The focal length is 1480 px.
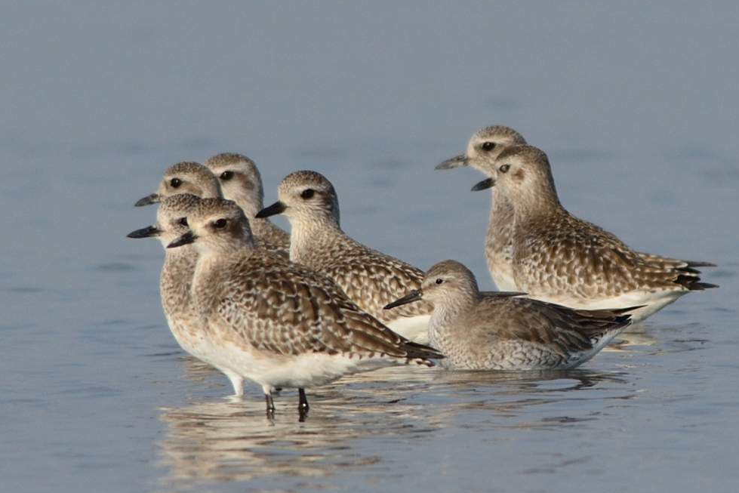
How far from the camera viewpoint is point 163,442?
11748 mm

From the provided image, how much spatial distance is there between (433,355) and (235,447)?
5.88ft

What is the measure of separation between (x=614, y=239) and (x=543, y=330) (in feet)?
9.69

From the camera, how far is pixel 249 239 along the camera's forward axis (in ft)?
42.5

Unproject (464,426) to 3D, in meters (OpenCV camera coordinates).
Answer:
(0.77, 1.45, 11.97)

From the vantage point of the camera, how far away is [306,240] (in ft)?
52.7

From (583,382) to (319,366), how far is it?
2.97 metres

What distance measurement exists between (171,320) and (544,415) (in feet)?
11.8

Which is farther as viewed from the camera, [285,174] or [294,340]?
[285,174]

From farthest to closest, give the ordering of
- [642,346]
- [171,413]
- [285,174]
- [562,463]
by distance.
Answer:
[285,174] > [642,346] > [171,413] > [562,463]

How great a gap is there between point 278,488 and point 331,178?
14548 millimetres

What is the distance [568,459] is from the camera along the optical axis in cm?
1093

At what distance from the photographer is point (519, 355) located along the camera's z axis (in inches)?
562

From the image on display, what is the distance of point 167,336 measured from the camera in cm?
1638

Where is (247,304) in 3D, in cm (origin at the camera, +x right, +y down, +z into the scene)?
(-100, 47, 1210)

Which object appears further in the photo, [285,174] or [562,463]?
[285,174]

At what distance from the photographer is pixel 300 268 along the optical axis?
12.8 meters

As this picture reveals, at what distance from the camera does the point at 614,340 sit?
16144 mm

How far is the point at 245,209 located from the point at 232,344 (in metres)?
6.38

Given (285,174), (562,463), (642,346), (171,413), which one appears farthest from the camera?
(285,174)

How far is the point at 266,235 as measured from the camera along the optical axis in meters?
17.9

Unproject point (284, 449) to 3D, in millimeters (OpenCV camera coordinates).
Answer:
(-655, 1558, 11380)
